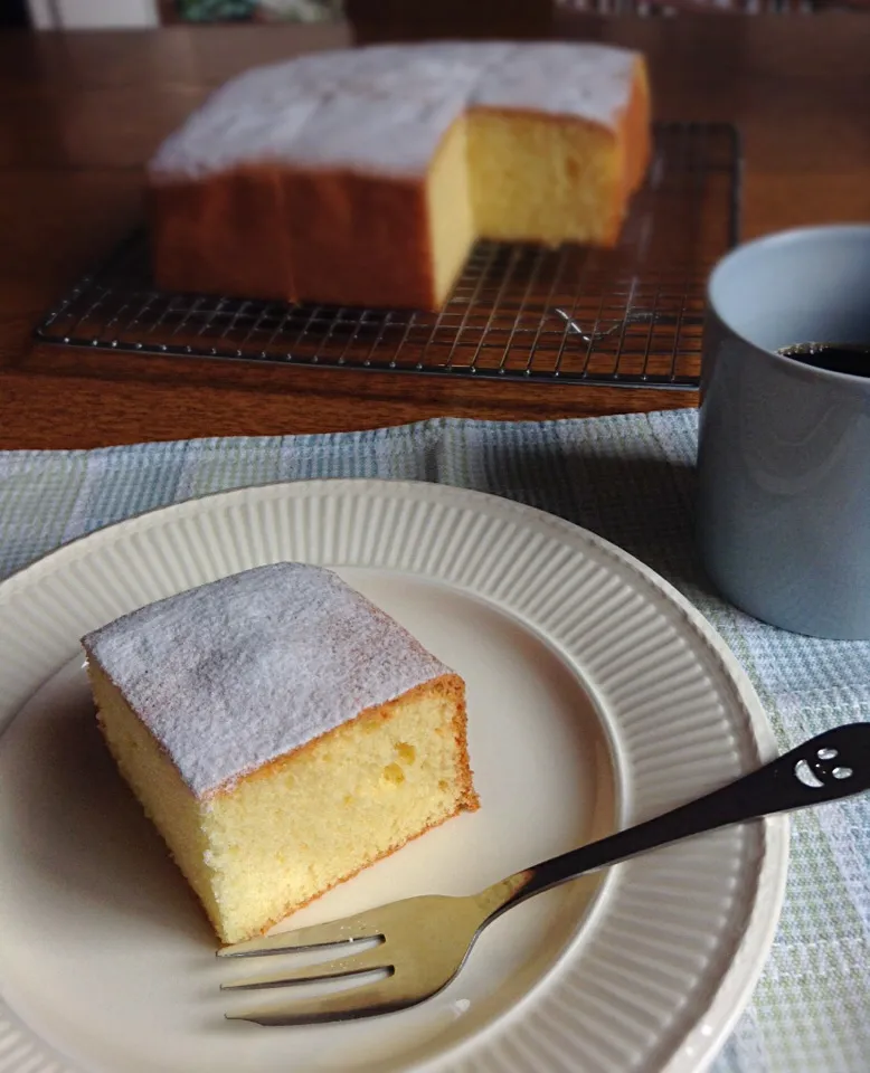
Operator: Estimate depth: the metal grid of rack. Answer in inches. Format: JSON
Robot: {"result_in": 25.4}
